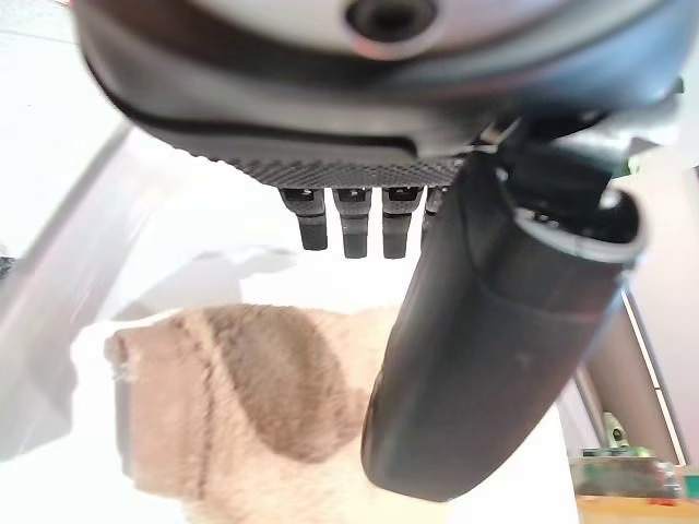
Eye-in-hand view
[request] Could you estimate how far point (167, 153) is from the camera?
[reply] It's 154 millimeters away.
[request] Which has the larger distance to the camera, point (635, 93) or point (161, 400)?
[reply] I'd go with point (161, 400).
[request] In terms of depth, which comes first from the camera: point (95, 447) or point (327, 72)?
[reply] I'd say point (327, 72).
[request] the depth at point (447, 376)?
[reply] About 62 millimeters from the camera.
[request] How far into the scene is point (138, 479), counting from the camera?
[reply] 111 millimeters or so.
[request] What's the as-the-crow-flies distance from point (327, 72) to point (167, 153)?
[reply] About 141 millimeters, straight-line.
